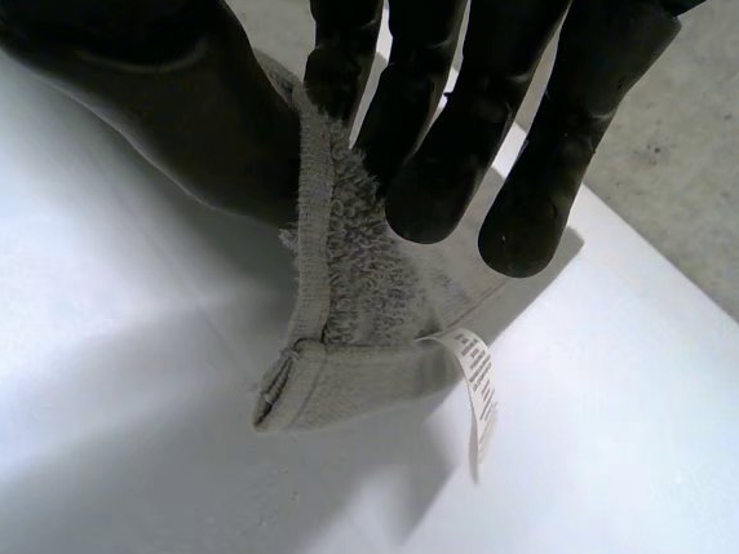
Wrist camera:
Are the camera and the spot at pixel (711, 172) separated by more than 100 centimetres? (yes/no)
no
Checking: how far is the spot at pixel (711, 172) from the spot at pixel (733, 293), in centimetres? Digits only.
13.2
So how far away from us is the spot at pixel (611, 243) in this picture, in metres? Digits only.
0.506
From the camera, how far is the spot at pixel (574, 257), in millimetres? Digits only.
417
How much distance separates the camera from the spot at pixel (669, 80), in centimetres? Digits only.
54.0
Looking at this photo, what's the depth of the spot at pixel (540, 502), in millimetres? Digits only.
209
